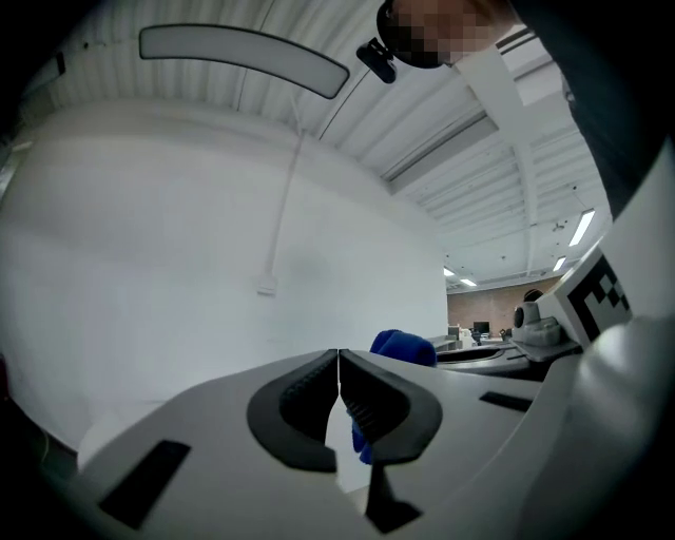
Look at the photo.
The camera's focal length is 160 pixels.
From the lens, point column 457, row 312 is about 4072 mm away.
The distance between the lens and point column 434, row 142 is 967 mm.
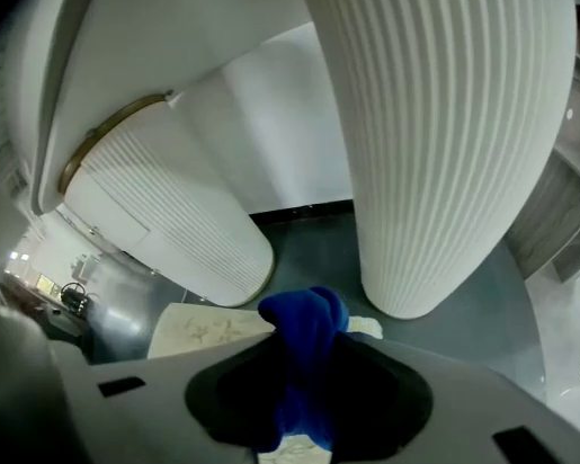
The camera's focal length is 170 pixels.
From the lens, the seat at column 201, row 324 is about 210 mm away.
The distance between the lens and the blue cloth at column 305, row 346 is 87 mm.
